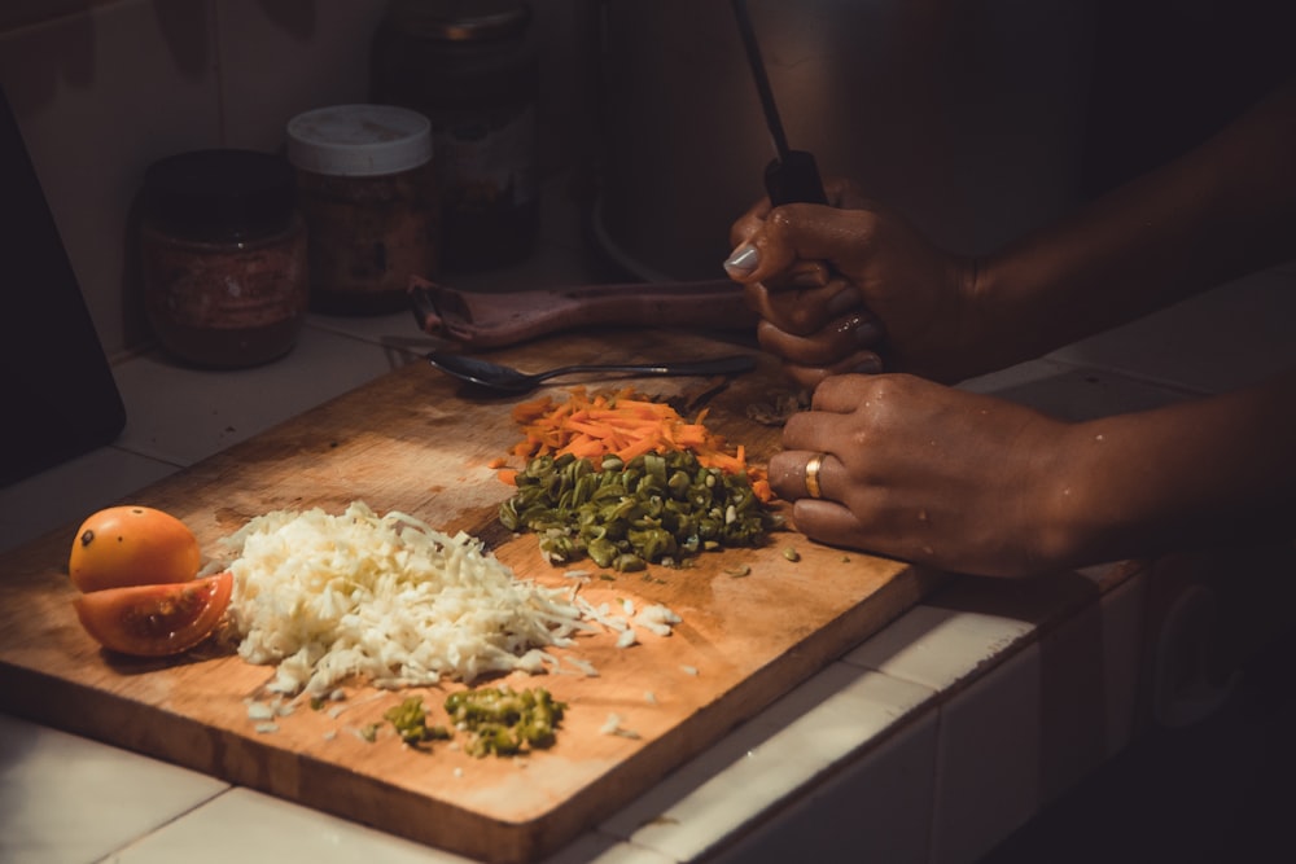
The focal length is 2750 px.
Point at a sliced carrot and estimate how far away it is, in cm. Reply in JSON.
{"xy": [622, 432], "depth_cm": 143.7}
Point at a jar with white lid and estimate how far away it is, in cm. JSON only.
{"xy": [366, 204], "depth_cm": 160.4}
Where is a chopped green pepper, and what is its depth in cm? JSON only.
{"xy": [634, 511], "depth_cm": 136.7}
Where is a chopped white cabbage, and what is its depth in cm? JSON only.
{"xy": [382, 602], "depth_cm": 127.9}
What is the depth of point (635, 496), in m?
1.38
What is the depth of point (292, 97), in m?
1.66
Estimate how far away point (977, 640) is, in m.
1.34
